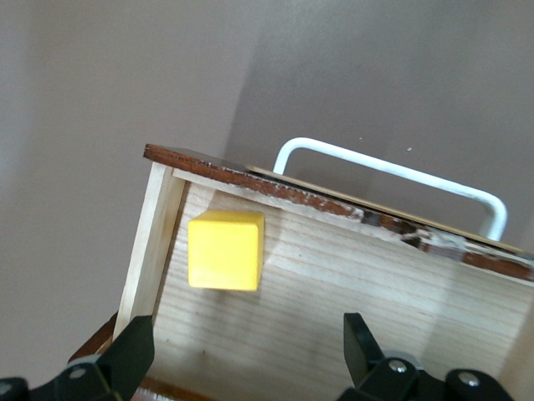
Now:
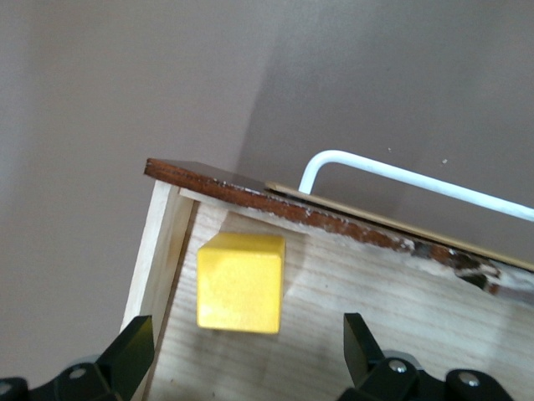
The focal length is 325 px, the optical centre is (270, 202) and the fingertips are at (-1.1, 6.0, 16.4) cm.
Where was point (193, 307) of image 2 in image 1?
[185, 275]
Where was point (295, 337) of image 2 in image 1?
[273, 300]
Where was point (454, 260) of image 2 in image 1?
[398, 227]
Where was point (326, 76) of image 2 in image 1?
[303, 73]
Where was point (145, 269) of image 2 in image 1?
[144, 238]
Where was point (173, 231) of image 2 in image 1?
[167, 208]
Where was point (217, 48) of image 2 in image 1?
[205, 46]
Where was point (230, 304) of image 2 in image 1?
[216, 267]
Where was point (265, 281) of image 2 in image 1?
[245, 248]
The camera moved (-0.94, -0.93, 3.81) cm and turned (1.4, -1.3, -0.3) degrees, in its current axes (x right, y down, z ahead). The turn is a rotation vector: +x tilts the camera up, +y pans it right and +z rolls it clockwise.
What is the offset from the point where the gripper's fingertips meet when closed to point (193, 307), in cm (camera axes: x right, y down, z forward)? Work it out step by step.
In image 1: (185, 275)
Lens distortion: small
Corrected for the turn = (185, 275) rotated by (-1.4, 1.3, 0.3) degrees = (192, 283)
Disparity in y = 283 - 307 = -24 px
Pixels from centre = 283 - 202 = 81 px
Depth = (focal length · move down - pixels from centre · move ahead) / disparity = (325 · (-0.93) - 81 · 3.81) / (-24) = (-302.25 - 308.61) / (-24) = -610.86 / (-24) = 25.5 cm
Right of the camera = (x - centre x) · depth / focal length = (193 - 270) · 25.5 / 325 = -6.0 cm
Down from the camera = (y - centre y) · depth / focal length = (307 - 202) · 25.5 / 325 = 8.2 cm
From the fingertips = (right, down, depth) - fingertips = (-6.0, 8.2, 25.5) - (-1.1, 6.0, 16.4) = (-4.9, 2.2, 9.1) cm
Between the fingers? no
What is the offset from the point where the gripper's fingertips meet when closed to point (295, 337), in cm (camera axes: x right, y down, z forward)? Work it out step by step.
In image 1: (273, 300)
Lens distortion: small
Corrected for the turn = (273, 300) rotated by (-1.4, 1.3, 0.3) degrees = (280, 309)
Disparity in y = 309 - 337 = -28 px
Pixels from centre = 309 - 202 = 107 px
Depth = (focal length · move down - pixels from centre · move ahead) / disparity = (325 · (-0.93) - 107 · 3.81) / (-28) = (-302.25 - 407.67) / (-28) = -709.92 / (-28) = 25.4 cm
Right of the camera ≈ 2.0 cm
Down from the camera ≈ 10.7 cm
From the fingertips = (right, down, depth) - fingertips = (2.0, 10.7, 25.4) - (-1.1, 6.0, 16.4) = (3.1, 4.7, 9.0) cm
Between the fingers? no
